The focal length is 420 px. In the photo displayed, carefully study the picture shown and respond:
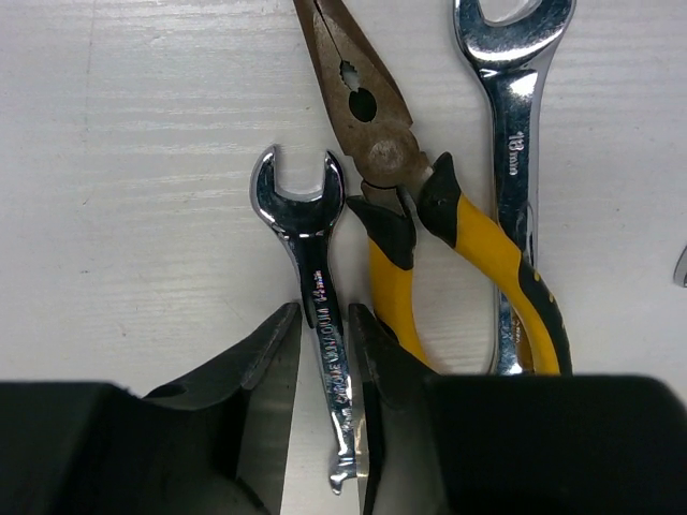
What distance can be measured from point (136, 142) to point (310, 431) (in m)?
0.124

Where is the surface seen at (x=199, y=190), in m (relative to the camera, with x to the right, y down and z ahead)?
(-0.044, -0.023, 0.130)

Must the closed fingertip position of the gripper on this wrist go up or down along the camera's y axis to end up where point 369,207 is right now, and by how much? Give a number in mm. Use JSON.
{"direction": "up", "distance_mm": 34}

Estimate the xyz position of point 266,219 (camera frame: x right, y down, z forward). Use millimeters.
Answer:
(-23, -14, 133)

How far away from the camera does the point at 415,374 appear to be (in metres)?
0.083

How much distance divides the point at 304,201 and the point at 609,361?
0.431 feet

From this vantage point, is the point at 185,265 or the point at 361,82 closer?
the point at 361,82

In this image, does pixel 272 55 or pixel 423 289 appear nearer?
pixel 272 55

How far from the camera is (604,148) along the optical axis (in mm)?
129

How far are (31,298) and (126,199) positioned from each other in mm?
53

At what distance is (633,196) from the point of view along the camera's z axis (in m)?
0.135

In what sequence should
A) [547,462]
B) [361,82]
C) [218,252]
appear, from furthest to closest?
[218,252], [361,82], [547,462]

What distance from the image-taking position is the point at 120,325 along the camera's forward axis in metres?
0.148

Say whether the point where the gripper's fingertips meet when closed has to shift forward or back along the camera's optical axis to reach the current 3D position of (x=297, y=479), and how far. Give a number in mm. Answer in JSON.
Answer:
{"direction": "forward", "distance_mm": 30}

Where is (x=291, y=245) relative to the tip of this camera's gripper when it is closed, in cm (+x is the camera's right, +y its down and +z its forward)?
(-1.0, -2.3, -1.5)

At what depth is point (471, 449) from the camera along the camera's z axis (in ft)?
0.101

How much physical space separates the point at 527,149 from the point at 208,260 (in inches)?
4.19

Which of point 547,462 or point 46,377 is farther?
point 46,377

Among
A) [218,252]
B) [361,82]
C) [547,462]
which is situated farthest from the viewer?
[218,252]

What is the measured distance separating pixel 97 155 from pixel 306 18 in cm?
7.4

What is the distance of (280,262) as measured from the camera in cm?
14.1

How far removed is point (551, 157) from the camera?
5.09 inches

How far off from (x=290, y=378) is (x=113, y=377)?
0.077m

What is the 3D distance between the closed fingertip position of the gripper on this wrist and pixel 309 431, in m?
0.055

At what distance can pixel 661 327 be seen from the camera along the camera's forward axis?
0.155 meters

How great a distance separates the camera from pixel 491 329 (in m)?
0.153

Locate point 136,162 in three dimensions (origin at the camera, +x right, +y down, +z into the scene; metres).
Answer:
(-0.062, -0.031, 0.127)
